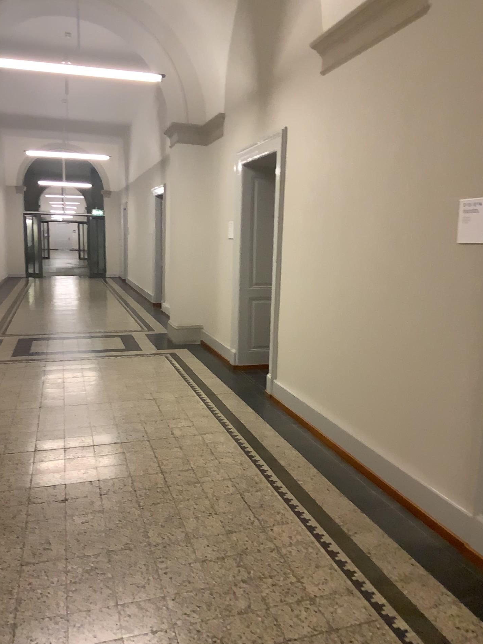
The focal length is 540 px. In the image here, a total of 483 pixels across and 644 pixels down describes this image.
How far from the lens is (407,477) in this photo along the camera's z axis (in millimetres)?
3179

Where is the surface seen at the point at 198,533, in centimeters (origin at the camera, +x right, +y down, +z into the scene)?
(-22, 110, 282)

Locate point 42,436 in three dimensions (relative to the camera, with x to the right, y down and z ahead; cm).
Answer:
(-149, 85, 405)

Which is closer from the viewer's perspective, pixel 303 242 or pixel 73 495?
pixel 73 495

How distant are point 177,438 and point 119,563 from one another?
1.59 metres

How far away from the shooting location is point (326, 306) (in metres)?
4.21

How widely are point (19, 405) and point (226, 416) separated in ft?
5.91

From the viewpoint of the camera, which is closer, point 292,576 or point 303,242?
point 292,576

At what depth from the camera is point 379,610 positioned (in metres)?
2.28

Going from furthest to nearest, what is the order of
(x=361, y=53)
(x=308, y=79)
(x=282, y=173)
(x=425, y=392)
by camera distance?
(x=282, y=173), (x=308, y=79), (x=361, y=53), (x=425, y=392)

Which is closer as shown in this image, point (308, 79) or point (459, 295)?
point (459, 295)

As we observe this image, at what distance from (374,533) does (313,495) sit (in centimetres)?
50

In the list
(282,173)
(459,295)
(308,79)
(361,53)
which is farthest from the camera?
(282,173)

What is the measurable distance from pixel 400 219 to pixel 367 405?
4.13 ft

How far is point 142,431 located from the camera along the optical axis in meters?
4.23

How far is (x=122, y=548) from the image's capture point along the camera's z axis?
266 cm

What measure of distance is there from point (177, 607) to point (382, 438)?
68.4 inches

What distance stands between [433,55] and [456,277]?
1.23 m

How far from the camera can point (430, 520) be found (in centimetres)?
294

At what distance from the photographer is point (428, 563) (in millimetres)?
2608

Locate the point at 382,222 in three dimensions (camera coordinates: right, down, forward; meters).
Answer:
(0.89, -0.64, 3.43)

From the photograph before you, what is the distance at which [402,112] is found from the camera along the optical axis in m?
3.19

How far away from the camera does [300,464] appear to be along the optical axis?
12.2ft
